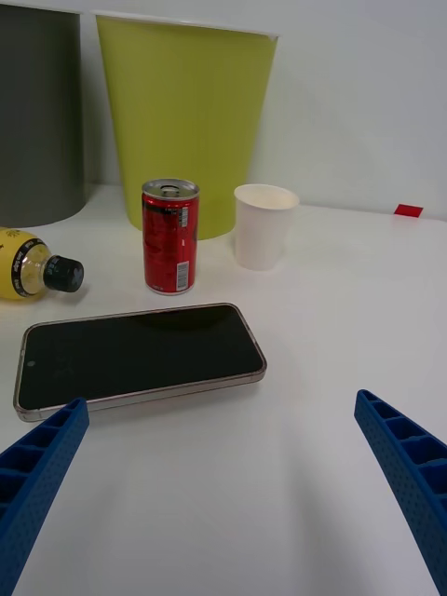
> If the wrist camera were aimed at the yellow-label bottle at (33, 266), which way should it pan to aim at the black smartphone, left or right?
Right.
> To get the black smartphone more centred, should the arm rotate the camera a bit left?
Yes.
> A hand reaching in from which edge of the photo is more likely to knock the yellow-label bottle at (33, 266), right or left?
Left.
